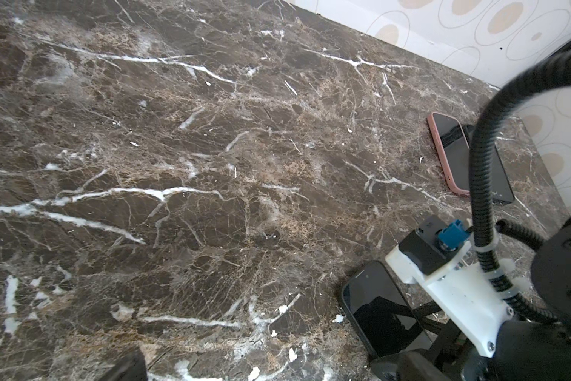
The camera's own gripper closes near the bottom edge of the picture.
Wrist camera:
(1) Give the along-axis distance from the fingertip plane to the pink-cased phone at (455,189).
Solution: The pink-cased phone at (455,189): 12.7 inches.
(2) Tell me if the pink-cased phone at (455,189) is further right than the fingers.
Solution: yes
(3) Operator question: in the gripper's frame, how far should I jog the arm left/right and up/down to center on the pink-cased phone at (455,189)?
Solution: It's 11.7 inches right and 1.8 inches down in the gripper's frame.
